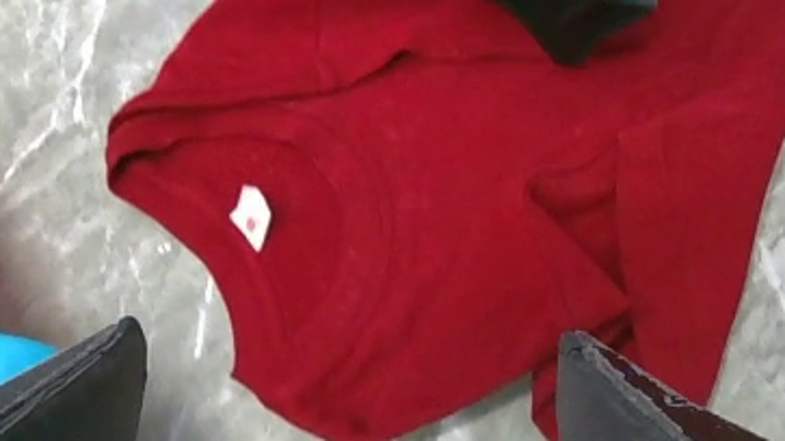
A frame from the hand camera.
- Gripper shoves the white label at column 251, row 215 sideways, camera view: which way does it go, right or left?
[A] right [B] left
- [B] left
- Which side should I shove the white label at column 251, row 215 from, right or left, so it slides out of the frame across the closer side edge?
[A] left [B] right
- [B] right
